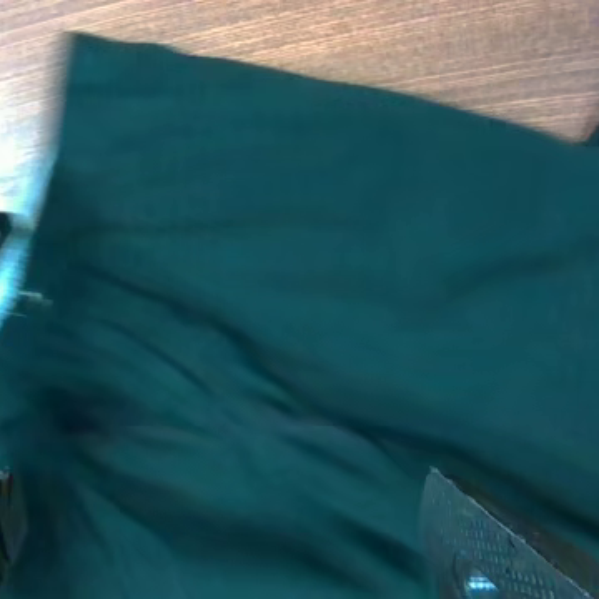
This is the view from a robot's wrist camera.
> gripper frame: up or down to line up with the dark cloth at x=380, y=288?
down
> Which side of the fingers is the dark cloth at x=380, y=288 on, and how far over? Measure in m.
right: 0.103 metres
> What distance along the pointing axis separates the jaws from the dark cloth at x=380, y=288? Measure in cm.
25.5 centimetres
